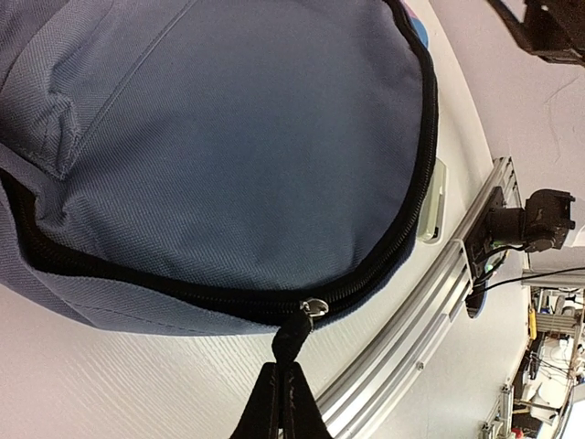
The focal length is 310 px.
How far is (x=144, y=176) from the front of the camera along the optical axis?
0.152 meters

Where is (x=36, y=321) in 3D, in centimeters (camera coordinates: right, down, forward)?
(-15.9, 6.9, 14.7)

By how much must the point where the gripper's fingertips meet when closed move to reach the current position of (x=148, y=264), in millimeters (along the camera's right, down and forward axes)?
(-68, -26, 51)

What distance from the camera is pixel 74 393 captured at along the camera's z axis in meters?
0.154

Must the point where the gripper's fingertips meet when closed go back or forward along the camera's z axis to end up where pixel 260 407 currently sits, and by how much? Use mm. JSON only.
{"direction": "back", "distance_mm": 28}

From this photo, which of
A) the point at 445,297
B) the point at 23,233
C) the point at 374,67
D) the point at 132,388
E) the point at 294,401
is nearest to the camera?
the point at 294,401

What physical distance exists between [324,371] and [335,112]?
229mm

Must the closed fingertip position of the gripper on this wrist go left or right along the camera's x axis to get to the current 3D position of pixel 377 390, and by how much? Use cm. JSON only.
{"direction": "right", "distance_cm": 10.0}

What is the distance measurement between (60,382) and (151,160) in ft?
0.533

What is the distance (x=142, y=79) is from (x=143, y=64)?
0.011 meters

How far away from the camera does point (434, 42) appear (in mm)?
432

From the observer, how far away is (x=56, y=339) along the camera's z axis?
15.3cm

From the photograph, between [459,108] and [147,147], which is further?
[459,108]

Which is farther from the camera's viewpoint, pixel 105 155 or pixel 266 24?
pixel 266 24

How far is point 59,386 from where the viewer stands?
14.9 centimetres

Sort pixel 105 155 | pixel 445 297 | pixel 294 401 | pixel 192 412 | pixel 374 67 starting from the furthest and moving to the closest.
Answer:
1. pixel 445 297
2. pixel 374 67
3. pixel 192 412
4. pixel 105 155
5. pixel 294 401

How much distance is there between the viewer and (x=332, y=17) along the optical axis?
0.239 m

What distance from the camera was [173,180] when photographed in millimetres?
161

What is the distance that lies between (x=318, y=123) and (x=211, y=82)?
0.080 meters

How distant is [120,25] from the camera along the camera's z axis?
0.495ft

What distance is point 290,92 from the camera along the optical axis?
0.211 meters

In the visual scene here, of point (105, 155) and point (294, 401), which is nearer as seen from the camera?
point (294, 401)

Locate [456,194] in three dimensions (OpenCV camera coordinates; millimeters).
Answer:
(258, -29, 420)

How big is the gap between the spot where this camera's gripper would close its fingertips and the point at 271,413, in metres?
0.030

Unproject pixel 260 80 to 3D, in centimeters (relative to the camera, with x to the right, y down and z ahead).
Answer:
(-1.6, -9.2, 20.2)

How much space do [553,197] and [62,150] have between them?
562 millimetres

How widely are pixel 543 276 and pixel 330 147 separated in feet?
2.306
